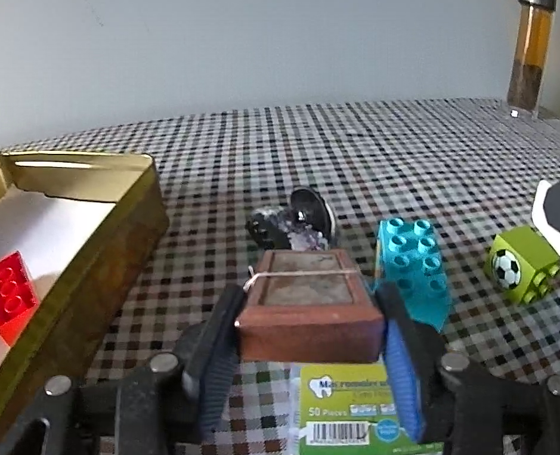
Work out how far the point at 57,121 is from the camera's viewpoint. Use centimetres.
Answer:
Roughly 42.6cm.
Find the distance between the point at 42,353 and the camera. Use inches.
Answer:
Roughly 5.1in.
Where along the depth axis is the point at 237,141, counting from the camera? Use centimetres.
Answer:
Roughly 37.5cm.
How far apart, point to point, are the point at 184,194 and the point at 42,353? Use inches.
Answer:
Roughly 7.4in.
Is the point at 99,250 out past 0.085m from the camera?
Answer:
Yes.
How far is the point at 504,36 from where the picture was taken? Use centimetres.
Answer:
Roughly 44.5cm.
